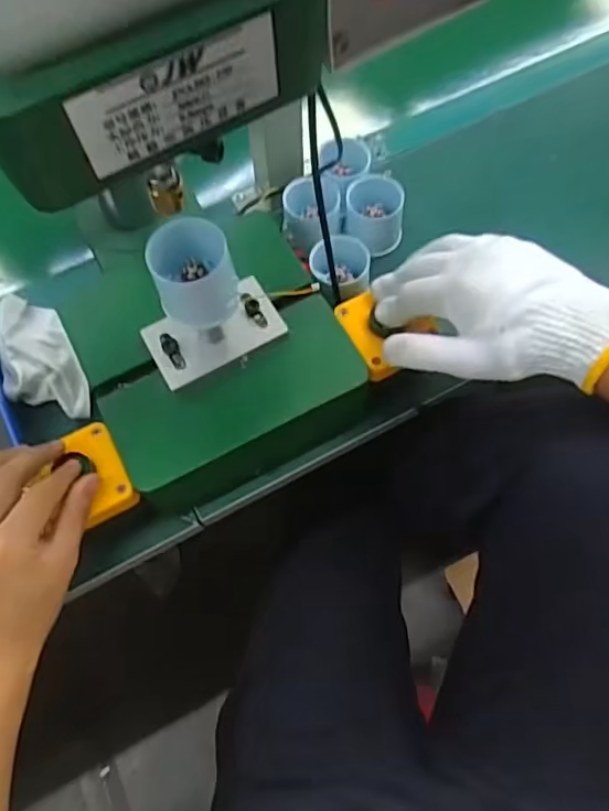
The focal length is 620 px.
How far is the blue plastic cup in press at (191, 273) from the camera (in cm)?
40.7
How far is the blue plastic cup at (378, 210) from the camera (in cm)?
57.4
